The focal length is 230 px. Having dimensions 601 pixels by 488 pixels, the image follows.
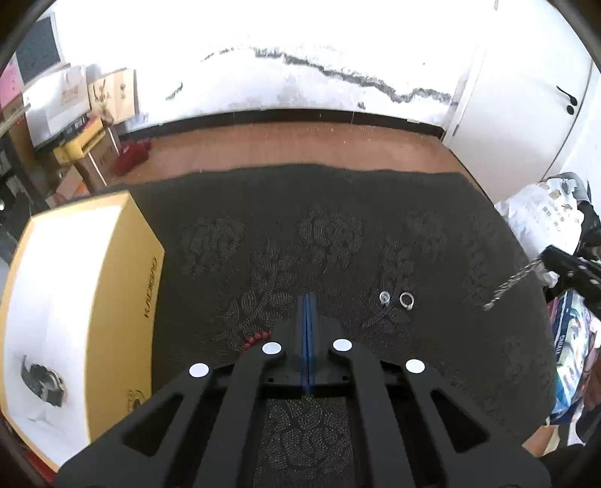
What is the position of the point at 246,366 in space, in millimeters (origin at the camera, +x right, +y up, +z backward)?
(-18, -41, -67)

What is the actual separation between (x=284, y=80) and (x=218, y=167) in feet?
2.227

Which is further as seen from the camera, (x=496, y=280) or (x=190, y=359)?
(x=496, y=280)

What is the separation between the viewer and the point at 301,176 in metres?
0.373

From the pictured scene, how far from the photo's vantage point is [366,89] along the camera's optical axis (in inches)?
48.49

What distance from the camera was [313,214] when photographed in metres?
0.325

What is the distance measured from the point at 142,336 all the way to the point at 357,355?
22.2cm

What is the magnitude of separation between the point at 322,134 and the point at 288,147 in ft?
0.866

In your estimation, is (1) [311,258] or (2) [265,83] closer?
(1) [311,258]

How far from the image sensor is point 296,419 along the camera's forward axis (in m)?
0.177

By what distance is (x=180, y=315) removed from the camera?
227mm

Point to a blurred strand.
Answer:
[512, 283]

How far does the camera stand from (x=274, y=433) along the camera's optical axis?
166mm

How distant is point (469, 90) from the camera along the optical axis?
3.407ft

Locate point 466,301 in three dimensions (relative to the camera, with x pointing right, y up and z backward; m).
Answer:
(0.235, -0.083, -0.258)

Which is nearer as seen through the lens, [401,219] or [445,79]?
[401,219]

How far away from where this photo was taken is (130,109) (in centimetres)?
94.0

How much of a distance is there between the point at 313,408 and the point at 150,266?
23.3cm
